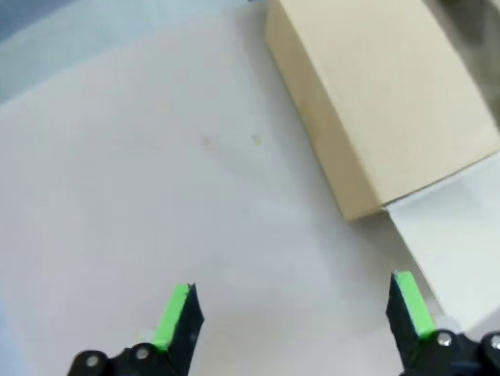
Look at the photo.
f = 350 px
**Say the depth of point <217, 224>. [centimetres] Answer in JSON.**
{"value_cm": 37.6}

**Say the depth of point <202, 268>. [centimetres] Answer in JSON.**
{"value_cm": 36.6}

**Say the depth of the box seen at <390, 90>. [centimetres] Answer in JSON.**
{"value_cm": 27.9}

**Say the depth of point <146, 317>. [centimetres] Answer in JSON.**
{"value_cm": 35.2}

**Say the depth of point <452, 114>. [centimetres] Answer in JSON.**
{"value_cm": 25.9}

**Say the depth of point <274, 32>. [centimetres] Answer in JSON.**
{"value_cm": 37.8}

